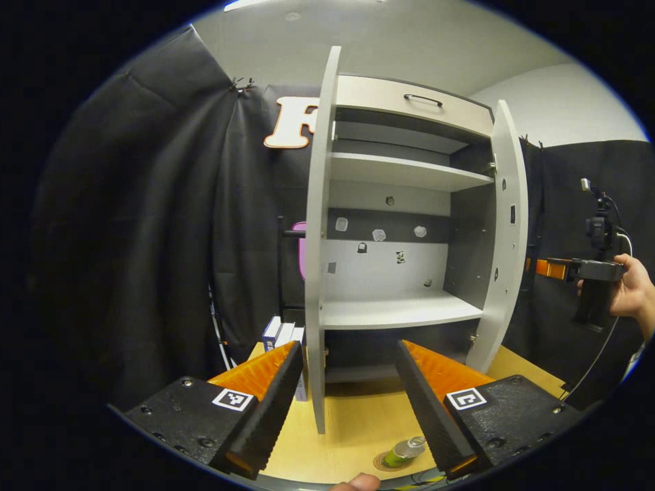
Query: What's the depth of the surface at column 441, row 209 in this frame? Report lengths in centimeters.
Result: Roughly 72 centimeters from the viewpoint.
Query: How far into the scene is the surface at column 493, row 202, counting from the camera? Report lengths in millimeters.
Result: The surface at column 493, row 202 sits about 461 millimeters away.
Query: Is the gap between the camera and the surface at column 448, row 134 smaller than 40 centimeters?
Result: No
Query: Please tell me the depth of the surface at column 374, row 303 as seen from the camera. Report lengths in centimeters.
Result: It's roughly 63 centimeters from the lens.
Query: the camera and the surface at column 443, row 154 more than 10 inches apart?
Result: Yes
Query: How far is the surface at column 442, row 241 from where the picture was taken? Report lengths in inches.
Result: Somewhere near 29 inches.
